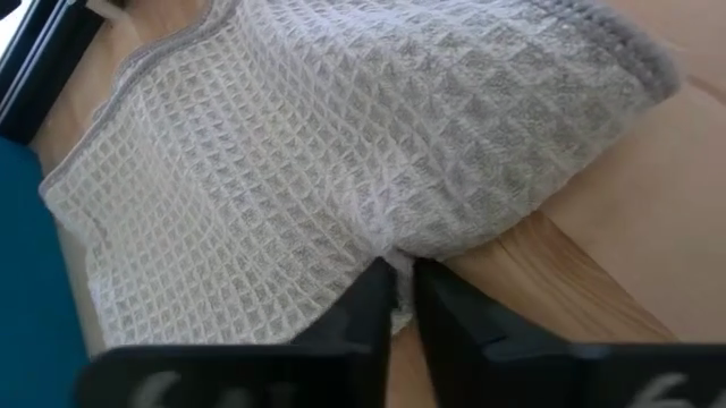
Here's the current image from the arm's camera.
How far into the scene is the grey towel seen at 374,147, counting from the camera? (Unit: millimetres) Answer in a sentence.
From the viewpoint of this photo, the grey towel seen at 374,147 is 105 mm away.
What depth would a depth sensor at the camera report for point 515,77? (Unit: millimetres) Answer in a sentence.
Along the camera's viewing axis, point 515,77 is 77 mm out.
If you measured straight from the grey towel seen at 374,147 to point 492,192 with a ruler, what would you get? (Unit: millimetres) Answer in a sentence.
From the grey towel seen at 374,147 to point 492,192 it is 37 mm.
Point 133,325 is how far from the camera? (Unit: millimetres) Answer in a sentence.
The range from the camera to point 133,325 is 154 mm.
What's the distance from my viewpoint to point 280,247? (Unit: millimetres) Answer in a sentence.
Looking through the camera, point 280,247 is about 122 mm away.
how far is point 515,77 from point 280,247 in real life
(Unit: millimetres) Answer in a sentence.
Measured in 3D, the distance from point 280,247 to point 515,77 is 85 mm.
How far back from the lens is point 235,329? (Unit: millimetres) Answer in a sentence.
From the lens, point 235,329 is about 128 mm away.
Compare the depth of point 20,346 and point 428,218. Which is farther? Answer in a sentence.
In this photo, of point 20,346 and point 428,218, the more distant one is point 20,346.
